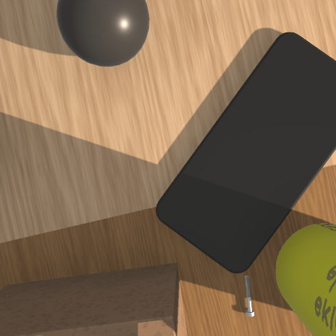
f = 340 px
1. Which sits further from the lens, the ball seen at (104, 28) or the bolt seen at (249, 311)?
The bolt
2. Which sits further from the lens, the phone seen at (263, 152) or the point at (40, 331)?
The phone seen at (263, 152)
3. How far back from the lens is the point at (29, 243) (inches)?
9 inches
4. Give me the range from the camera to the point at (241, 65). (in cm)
24 centimetres
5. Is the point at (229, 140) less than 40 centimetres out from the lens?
Yes
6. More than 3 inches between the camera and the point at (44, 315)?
Yes
